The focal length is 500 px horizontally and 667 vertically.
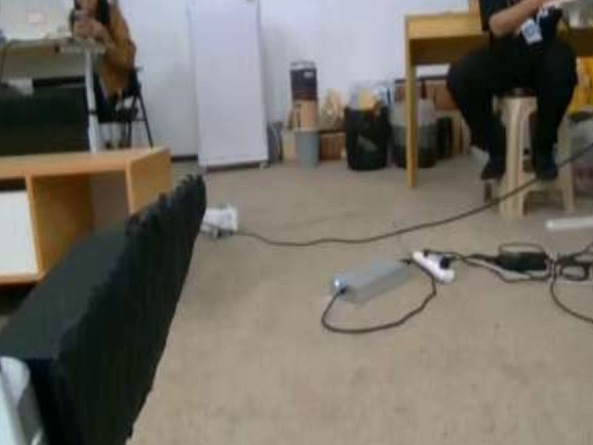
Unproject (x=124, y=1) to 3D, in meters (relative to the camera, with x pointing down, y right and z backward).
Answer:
(-1.367, -1.383, -4.295)

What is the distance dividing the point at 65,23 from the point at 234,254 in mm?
1498

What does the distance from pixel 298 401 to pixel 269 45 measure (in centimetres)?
343.5

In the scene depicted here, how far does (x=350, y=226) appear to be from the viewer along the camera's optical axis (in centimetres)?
234.6

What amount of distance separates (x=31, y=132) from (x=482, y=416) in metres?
1.599

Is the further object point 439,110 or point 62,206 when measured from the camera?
point 439,110

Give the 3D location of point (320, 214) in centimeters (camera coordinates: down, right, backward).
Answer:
(-3.1, 13.3, -255.5)

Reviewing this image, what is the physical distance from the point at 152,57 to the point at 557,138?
10.951 ft

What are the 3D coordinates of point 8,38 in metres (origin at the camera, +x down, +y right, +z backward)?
(-0.723, -1.472, -2.813)

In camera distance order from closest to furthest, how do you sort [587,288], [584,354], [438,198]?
[584,354] → [587,288] → [438,198]

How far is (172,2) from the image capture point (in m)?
4.274

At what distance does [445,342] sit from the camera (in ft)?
4.208

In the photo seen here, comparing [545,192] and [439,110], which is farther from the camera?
[439,110]

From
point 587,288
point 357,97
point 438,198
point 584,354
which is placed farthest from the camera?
point 357,97

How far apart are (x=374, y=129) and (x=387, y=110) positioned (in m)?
0.145

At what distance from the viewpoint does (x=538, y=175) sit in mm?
2155

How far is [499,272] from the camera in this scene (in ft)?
5.394

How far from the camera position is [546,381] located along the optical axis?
3.504 feet

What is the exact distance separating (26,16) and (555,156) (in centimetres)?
273.3

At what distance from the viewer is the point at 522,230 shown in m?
2.015

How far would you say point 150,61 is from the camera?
14.307 ft

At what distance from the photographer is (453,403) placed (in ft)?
3.448

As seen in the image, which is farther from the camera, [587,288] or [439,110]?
[439,110]
